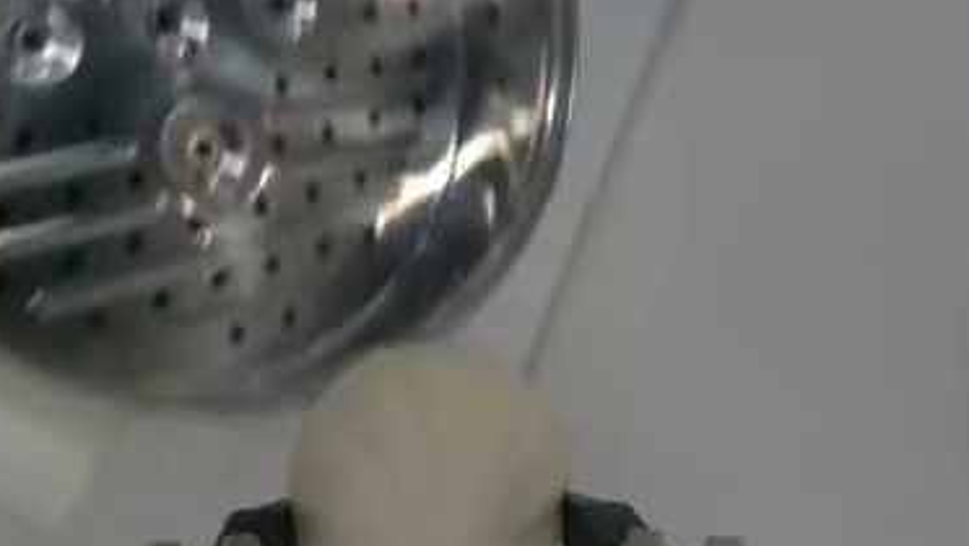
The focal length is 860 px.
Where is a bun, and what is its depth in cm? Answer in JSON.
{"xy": [427, 469], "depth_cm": 22.6}
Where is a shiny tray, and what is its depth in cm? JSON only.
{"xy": [113, 76], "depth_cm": 32.2}
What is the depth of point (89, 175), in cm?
31.6
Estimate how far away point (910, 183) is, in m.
0.45
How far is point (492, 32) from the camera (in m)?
0.37
